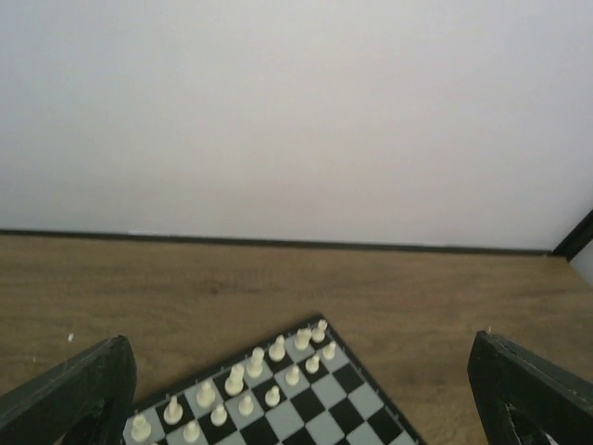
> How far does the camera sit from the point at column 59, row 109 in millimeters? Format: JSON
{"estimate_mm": 439}
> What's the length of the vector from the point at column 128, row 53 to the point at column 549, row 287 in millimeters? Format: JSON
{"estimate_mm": 790}
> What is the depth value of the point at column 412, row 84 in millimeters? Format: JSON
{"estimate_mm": 498}
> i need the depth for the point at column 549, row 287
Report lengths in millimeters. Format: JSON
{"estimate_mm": 683}
